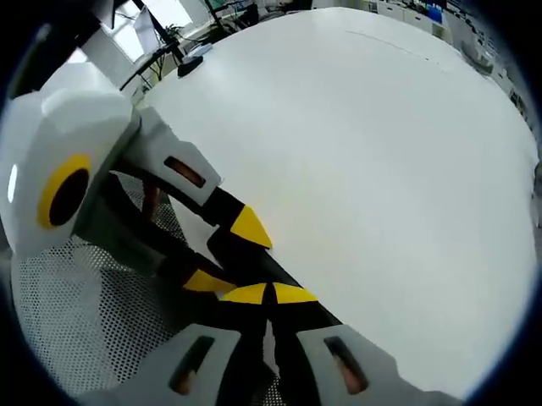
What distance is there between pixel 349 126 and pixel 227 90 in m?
0.217

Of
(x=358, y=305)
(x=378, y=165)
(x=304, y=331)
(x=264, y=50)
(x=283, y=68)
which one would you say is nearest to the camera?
(x=304, y=331)

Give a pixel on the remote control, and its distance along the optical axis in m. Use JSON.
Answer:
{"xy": [241, 262], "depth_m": 0.141}

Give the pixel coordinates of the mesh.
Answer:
(76, 321)

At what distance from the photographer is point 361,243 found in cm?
12.8

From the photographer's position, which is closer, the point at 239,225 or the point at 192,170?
the point at 192,170

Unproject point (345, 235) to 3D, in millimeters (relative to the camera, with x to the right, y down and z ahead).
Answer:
(61, 26, 134)

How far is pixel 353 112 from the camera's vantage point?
174 mm

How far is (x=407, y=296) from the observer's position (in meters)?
0.099

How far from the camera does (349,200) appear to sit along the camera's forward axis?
14.3cm

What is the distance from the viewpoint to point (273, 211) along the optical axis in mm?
159

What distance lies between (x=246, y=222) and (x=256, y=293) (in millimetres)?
48

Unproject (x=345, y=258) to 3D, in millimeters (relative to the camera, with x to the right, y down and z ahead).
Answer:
(60, 43, 128)

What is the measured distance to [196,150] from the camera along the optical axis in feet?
0.296

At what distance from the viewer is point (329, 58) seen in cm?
23.0

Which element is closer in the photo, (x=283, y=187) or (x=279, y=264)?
(x=279, y=264)

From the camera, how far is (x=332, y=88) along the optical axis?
197mm

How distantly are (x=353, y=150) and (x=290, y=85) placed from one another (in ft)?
0.476

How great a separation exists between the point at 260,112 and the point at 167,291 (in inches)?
9.61
